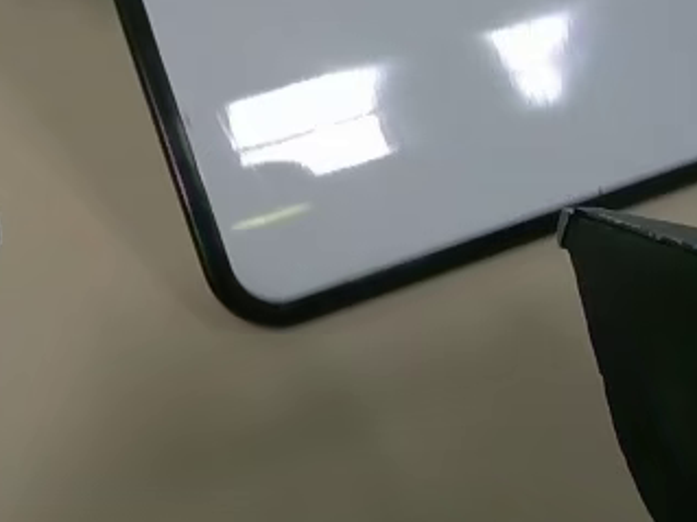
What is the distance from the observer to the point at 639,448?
0.309ft

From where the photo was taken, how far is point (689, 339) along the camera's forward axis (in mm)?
86

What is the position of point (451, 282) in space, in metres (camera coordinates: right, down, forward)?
(0.019, 0.004, 0.171)

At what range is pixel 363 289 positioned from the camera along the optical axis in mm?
162

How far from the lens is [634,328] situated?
9.6 centimetres

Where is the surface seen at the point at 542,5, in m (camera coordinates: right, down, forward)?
(0.040, -0.053, 0.182)

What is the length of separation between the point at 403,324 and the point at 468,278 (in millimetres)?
17

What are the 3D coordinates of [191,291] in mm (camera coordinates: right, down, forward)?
(-30, 6, 162)

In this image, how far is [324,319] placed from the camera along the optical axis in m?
0.161

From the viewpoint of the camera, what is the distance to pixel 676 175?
0.186 metres

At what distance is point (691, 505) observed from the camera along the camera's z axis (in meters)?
0.086

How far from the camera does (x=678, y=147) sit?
0.186m

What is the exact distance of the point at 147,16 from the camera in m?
0.154
